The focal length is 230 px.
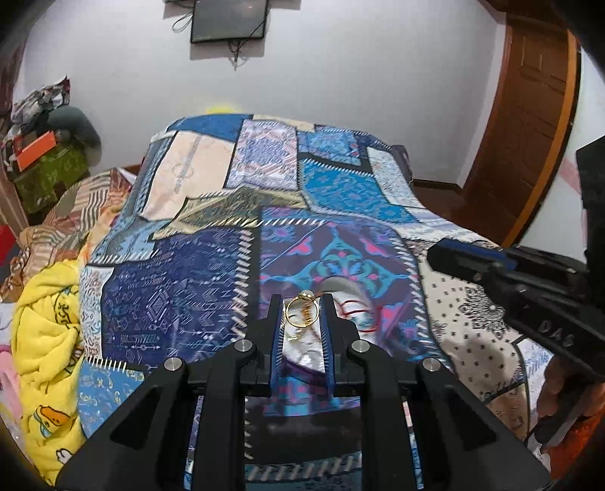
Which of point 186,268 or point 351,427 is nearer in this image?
point 351,427

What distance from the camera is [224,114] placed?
2.050ft

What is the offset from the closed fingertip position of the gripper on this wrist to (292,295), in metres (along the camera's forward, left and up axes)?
(0.095, 0.010, -0.016)

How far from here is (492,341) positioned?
0.635ft

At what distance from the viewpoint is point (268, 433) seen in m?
0.13

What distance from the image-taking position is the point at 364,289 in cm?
24.5

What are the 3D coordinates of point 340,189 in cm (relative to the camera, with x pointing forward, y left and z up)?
(55.5, -9.0, 13.2)

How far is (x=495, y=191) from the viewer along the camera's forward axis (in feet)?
4.62

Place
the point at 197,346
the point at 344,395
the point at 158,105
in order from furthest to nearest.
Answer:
the point at 158,105 → the point at 197,346 → the point at 344,395

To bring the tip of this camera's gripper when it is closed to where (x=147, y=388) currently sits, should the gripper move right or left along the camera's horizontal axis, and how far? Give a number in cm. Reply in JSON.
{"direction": "left", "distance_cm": 4.9}

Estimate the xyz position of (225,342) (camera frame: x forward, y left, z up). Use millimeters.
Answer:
(182, 69, -86)

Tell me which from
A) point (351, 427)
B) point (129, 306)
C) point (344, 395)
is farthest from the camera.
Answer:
point (129, 306)

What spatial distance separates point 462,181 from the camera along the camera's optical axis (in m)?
1.81

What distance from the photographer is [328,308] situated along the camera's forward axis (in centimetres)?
10.6

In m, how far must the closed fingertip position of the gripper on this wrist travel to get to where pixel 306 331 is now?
0.07

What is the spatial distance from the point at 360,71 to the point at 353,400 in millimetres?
1554

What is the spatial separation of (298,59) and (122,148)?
1.23 m

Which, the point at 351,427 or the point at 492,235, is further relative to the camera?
the point at 492,235

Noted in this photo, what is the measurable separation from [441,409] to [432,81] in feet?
6.14

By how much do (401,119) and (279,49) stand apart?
95.3 centimetres

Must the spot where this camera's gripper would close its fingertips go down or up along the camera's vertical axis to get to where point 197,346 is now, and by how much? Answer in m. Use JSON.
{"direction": "down", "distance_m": 0.055}

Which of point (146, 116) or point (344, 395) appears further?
point (146, 116)

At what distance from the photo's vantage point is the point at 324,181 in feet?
1.87

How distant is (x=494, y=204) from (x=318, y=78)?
5.481 feet

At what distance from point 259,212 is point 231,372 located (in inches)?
10.82

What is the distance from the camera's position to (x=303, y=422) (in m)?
0.14

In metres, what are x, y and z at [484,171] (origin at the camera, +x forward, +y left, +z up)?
(1.498, -1.584, 0.628)
